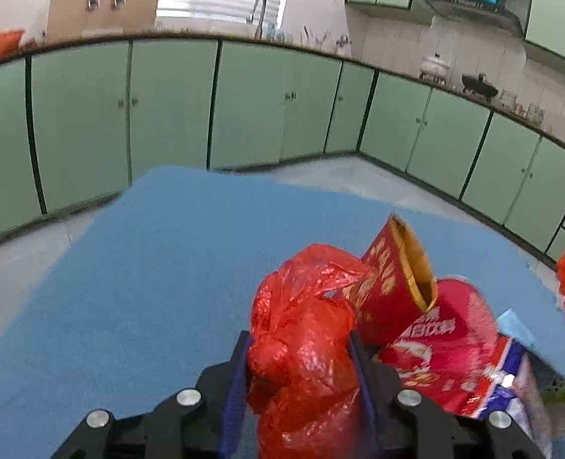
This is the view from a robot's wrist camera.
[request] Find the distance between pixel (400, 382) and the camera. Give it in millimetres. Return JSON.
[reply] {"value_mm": 82}
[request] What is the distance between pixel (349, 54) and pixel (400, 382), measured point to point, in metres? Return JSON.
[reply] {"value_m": 3.001}
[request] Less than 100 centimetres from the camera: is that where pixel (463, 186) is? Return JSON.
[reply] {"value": false}
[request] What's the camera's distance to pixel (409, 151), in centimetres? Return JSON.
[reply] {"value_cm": 212.2}
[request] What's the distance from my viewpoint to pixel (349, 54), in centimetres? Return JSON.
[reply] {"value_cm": 250.1}
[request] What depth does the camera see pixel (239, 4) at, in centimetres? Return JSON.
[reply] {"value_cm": 166.0}
